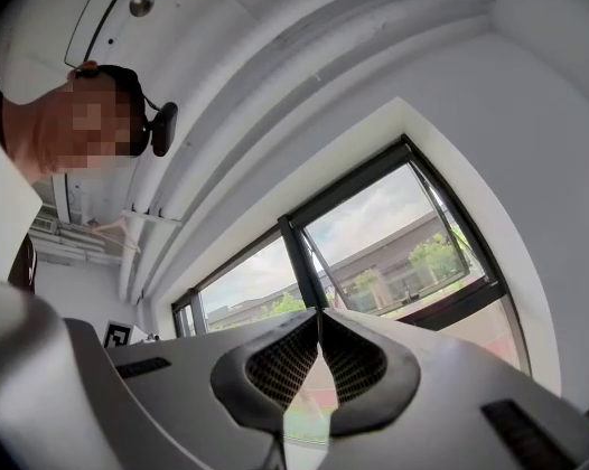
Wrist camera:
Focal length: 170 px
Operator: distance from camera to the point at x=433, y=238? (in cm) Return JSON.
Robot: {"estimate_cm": 80.2}
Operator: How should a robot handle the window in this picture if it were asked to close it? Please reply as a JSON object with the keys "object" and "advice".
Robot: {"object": "window", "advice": "Hold the dark frame rather than pressing on the glass, move it slowly and gently, and make sure that no one's fingers are in the gap."}
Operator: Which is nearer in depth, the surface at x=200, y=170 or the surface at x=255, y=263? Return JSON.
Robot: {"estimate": "surface at x=200, y=170"}
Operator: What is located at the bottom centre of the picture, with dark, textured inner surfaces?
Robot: It is the pair of jaws of the gripper.
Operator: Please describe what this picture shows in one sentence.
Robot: A wide-angle view from a gripper shows its two jaws in the foreground, a person wearing a head-mounted device at the left, and a dark-framed window with greenery and a building outside, in a white room with pipes along the ceiling.
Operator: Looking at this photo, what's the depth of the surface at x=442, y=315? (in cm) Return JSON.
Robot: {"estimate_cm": 54.0}
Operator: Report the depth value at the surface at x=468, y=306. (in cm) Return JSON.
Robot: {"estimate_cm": 47.4}
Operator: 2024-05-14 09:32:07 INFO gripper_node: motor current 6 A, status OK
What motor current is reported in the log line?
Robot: The motor current is 6 A.
